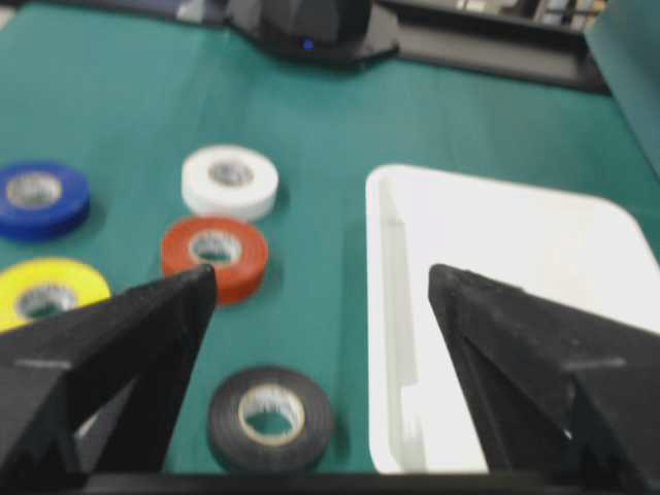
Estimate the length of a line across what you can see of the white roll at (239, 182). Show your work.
Real span ≈ 7.3 cm
Opposite edges: (182, 176), (277, 187)
Span in pixels = √((277 - 182)² + (187 - 176)²) = 96 px
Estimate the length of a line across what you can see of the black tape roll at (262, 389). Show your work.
Real span ≈ 6.8 cm
Opposite edges: (209, 419), (333, 419)
Span in pixels = 333 - 209 = 124 px
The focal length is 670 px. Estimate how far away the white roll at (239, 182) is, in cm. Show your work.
Depth = focal length × real span / span in pixels = 670 × 7.3 / 96 = 50.9 cm
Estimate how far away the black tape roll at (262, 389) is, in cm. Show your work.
Depth = focal length × real span / span in pixels = 670 × 6.8 / 124 = 36.7 cm
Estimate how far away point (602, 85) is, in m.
0.832
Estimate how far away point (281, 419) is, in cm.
39.3
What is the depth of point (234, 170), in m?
0.545
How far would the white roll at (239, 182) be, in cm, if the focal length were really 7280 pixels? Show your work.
Depth = focal length × real span / span in pixels = 7280 × 7.3 / 96 = 553.6 cm
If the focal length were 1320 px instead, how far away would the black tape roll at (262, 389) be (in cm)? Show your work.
Depth = focal length × real span / span in pixels = 1320 × 6.8 / 124 = 72.4 cm
